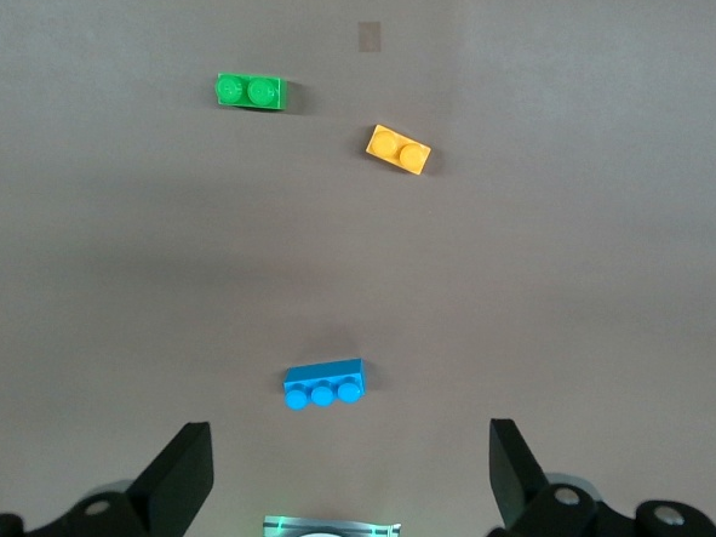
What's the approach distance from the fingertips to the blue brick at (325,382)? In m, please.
0.384 m.

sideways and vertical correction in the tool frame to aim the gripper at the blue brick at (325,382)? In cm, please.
Left 5.9 cm; down 12.8 cm.

